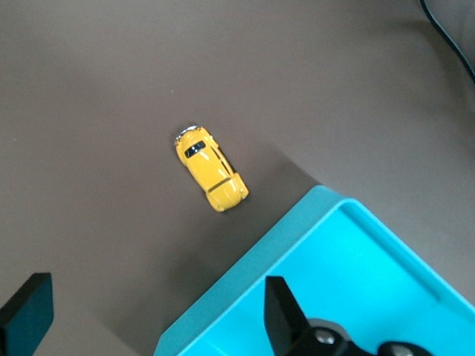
### Which way should the turquoise bin at x=352, y=276 slide to reach the farther side edge of the photo, right or left?
[A] left
[B] right
A

### Which border of the frame, left or right, lies nearest the turquoise bin at x=352, y=276?
[A] left
[B] right
B

